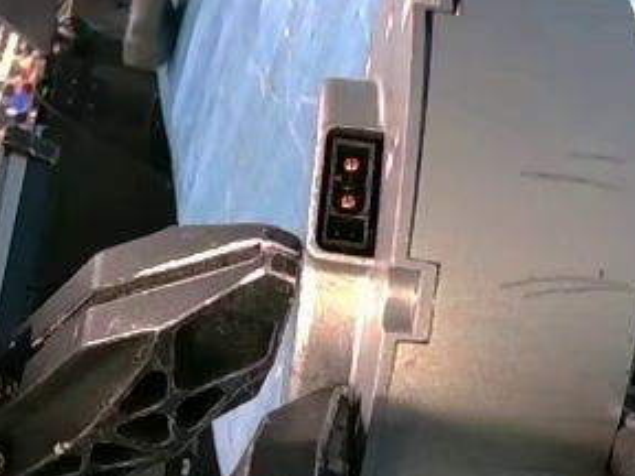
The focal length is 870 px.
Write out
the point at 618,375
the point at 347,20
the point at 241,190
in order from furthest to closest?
1. the point at 241,190
2. the point at 347,20
3. the point at 618,375

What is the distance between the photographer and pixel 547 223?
0.275 feet

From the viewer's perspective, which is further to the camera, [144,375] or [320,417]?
[144,375]

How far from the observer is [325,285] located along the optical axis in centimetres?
9.3

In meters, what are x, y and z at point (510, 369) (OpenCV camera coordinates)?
(0.019, 0.013, 0.082)

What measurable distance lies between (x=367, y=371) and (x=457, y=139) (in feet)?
0.081

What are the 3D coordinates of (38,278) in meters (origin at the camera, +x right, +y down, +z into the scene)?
(-0.053, 0.008, 0.167)

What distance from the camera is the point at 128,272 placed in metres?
0.127

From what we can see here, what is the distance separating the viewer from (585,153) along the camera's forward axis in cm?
8.6

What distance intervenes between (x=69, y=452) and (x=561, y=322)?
3.48 inches

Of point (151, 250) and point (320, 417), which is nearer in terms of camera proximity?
point (320, 417)

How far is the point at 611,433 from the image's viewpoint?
0.269 feet

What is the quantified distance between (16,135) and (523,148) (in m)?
0.118

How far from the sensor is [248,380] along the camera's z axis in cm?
12.5

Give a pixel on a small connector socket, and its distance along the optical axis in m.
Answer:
[351, 188], 0.094 m

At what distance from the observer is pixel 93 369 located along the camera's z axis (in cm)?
12.7

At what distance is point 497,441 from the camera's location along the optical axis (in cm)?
8.4

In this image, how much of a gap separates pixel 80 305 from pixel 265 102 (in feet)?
0.812
